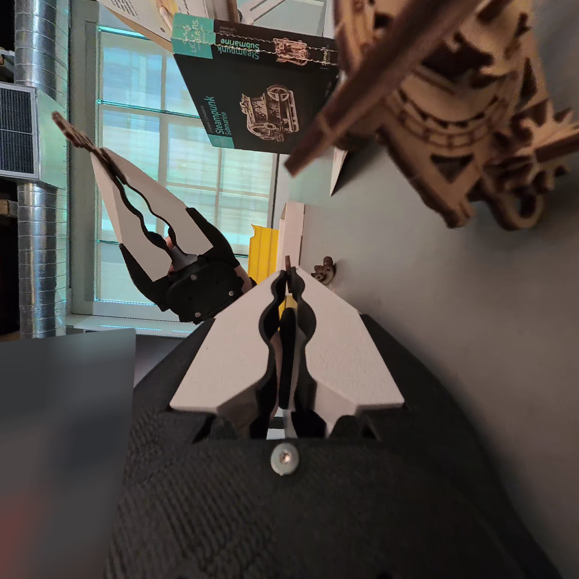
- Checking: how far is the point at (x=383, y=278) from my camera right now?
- 12.7 cm, roughly.
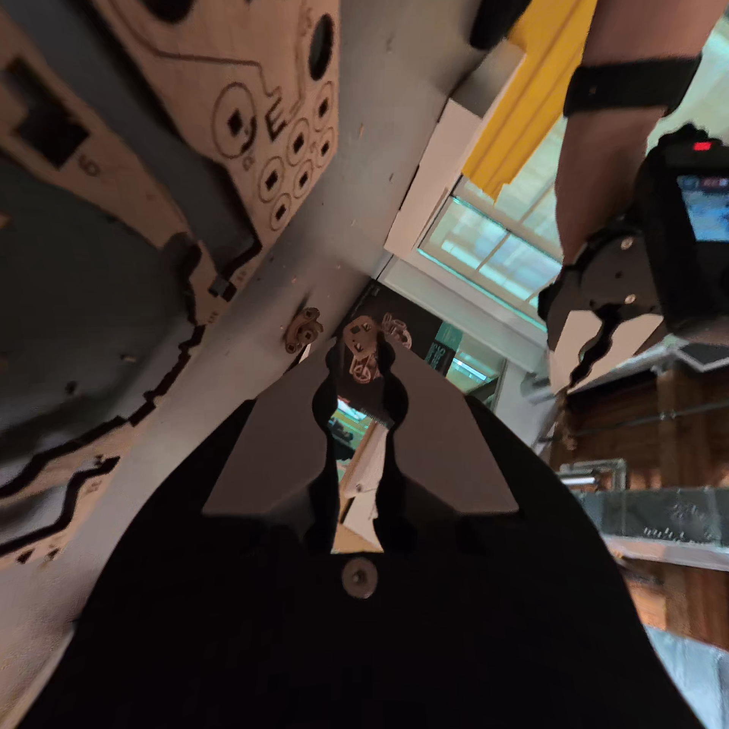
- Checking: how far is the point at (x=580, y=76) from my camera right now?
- 19.9 cm, roughly.
